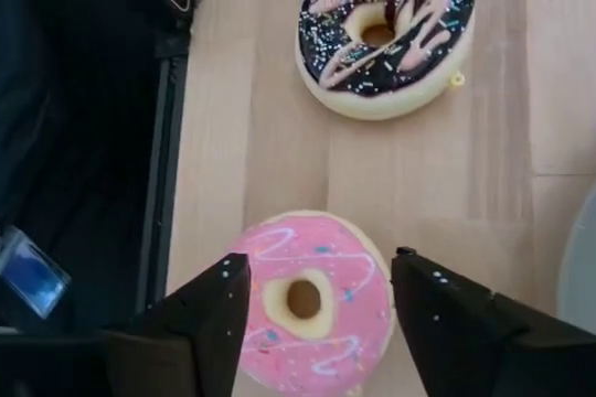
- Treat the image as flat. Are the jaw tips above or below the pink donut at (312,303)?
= above
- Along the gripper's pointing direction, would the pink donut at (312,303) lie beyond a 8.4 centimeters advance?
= no
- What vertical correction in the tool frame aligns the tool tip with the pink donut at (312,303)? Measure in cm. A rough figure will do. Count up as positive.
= -5
